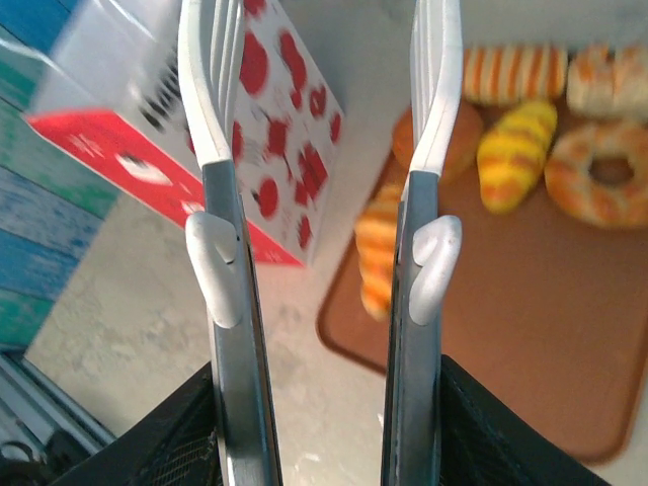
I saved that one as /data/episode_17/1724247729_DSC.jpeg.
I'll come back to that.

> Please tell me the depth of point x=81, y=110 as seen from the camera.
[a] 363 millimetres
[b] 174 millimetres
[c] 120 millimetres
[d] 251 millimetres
d
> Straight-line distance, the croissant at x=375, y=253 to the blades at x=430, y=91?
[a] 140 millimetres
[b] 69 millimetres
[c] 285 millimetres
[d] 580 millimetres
c
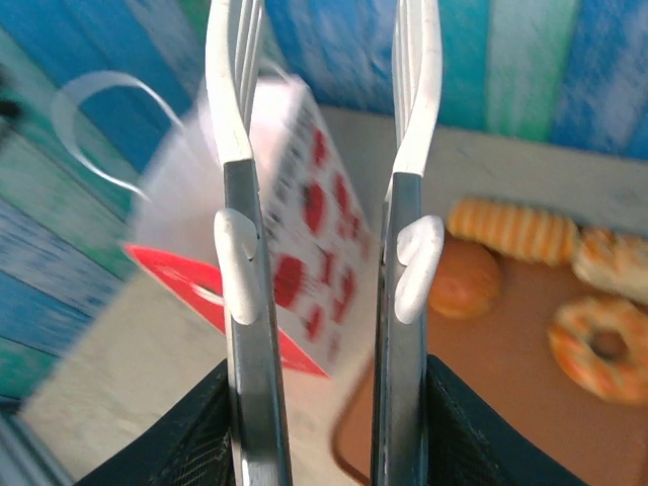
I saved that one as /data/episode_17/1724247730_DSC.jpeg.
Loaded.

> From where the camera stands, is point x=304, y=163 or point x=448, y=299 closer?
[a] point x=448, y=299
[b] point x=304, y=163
b
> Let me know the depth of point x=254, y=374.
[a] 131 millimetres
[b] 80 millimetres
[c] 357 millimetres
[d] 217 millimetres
b
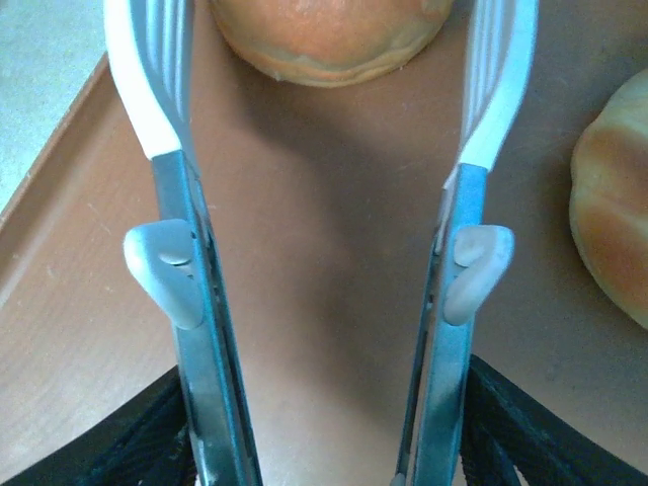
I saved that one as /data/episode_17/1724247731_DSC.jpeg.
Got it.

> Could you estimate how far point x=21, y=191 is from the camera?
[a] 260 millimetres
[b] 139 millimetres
b
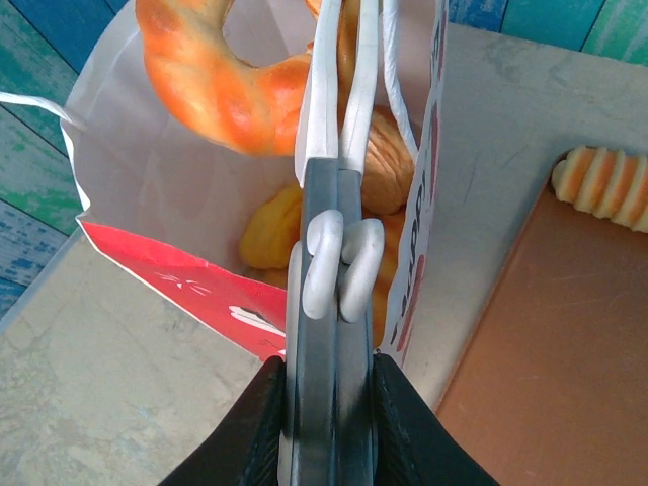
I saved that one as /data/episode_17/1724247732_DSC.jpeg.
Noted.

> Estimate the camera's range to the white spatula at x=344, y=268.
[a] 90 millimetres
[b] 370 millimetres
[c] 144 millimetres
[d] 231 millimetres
a
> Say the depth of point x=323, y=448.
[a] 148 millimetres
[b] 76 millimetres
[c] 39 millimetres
b
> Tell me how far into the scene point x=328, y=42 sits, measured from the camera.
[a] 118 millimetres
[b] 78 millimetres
a
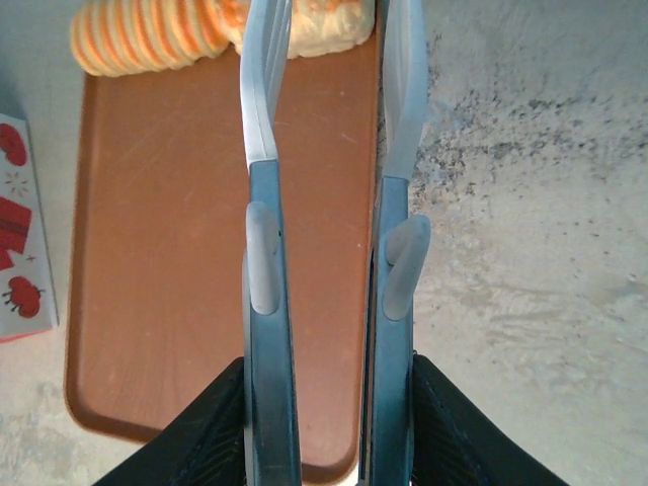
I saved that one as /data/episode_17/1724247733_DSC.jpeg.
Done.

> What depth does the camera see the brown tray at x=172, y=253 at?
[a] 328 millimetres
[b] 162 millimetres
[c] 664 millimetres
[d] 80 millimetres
a
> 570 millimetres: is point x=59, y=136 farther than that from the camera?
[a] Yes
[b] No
b
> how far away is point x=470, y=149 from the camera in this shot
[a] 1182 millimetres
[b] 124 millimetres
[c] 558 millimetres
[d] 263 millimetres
d
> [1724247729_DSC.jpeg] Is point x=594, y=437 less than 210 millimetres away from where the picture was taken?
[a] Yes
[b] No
b
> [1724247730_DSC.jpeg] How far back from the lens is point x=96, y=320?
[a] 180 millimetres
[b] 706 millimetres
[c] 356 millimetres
b
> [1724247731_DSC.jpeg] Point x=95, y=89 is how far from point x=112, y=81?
7 millimetres
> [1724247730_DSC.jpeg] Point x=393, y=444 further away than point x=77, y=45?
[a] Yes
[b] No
b
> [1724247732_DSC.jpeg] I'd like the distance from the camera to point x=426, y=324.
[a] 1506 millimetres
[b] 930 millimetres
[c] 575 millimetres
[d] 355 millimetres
d
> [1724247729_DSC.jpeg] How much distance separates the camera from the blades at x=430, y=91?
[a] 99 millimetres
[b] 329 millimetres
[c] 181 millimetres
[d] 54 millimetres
a
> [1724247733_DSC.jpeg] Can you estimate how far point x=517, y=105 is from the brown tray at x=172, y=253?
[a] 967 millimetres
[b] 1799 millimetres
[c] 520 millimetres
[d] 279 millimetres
d
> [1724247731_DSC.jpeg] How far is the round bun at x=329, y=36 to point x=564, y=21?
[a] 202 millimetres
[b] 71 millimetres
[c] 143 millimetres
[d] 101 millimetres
d
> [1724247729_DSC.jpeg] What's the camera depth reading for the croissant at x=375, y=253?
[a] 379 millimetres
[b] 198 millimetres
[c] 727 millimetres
a
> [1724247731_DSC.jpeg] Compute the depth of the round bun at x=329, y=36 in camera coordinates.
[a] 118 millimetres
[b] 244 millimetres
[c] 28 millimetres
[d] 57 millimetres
a
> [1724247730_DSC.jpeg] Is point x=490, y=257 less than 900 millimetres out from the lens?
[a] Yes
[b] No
a
